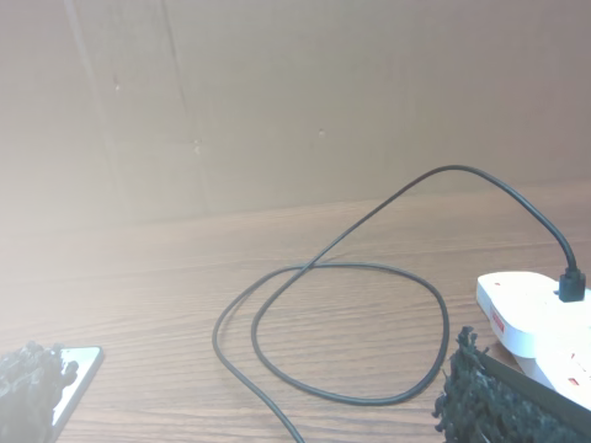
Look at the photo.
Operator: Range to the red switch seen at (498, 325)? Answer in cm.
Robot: approx. 31.4 centimeters
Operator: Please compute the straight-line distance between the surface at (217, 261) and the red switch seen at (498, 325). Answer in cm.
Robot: approx. 32.6 centimeters
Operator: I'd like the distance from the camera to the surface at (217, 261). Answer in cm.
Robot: approx. 51.6 centimeters
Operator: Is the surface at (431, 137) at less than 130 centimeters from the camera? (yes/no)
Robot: yes
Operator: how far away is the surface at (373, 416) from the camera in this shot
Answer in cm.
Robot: approx. 29.3 centimeters
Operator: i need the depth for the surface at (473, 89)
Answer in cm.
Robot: approx. 56.2 centimeters
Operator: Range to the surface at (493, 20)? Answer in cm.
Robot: approx. 52.6 centimeters
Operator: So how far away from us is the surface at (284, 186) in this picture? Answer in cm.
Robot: approx. 63.2 centimeters
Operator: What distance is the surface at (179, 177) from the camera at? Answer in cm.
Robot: approx. 63.3 centimeters
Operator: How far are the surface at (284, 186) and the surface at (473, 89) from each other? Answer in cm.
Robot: approx. 29.4 centimeters
